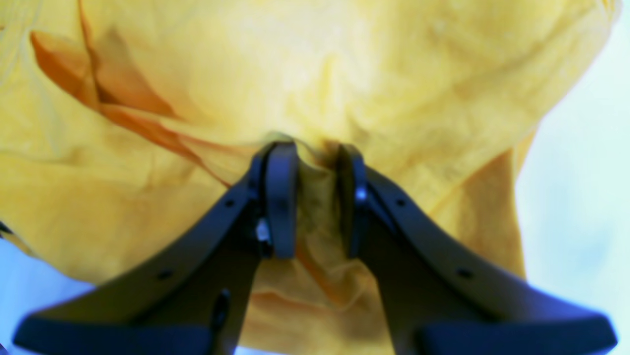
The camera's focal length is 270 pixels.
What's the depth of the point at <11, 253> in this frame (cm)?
15.7 cm
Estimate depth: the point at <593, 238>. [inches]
4.4 in
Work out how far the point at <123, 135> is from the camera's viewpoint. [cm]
12.1 cm
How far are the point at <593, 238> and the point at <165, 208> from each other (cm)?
18.5 cm
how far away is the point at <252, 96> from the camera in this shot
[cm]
11.4 cm
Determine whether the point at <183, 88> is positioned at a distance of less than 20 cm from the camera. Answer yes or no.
yes
